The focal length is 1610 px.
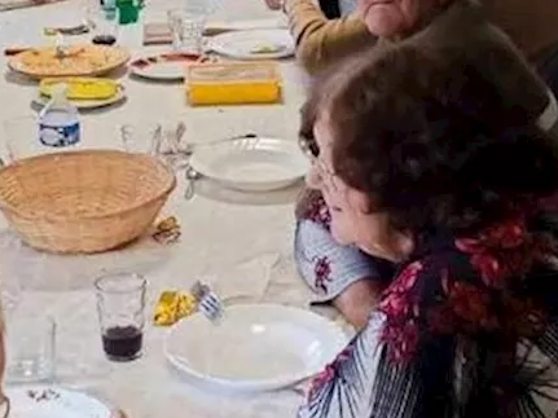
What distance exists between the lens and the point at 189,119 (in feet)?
9.28

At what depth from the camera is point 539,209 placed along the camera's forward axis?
5.59ft

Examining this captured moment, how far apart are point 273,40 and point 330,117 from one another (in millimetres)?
1597

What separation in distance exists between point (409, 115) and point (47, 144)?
1.08 metres

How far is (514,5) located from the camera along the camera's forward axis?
3.01 metres

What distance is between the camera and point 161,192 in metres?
2.25

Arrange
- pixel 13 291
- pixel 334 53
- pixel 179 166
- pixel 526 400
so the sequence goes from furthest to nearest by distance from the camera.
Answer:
pixel 334 53, pixel 179 166, pixel 13 291, pixel 526 400

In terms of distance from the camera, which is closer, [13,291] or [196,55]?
[13,291]

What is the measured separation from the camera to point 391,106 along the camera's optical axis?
5.63 feet

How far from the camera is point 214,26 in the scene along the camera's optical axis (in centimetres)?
349

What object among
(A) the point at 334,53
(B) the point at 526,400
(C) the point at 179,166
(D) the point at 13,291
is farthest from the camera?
(A) the point at 334,53

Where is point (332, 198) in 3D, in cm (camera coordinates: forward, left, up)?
(180, -6, 1)

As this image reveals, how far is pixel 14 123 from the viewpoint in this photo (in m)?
2.83

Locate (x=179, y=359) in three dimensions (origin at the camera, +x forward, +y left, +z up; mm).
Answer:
(1844, 114, -171)

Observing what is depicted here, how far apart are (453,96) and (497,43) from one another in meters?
0.30

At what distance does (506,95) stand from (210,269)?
1.87ft

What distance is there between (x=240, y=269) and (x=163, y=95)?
0.91m

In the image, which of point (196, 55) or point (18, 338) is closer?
point (18, 338)

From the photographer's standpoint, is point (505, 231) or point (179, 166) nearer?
point (505, 231)

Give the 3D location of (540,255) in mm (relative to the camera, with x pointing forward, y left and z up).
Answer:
(1650, -262, -46)

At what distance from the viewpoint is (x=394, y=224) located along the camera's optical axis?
1.73 m

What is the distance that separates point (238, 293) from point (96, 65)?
1174mm

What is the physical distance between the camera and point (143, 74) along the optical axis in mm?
3102
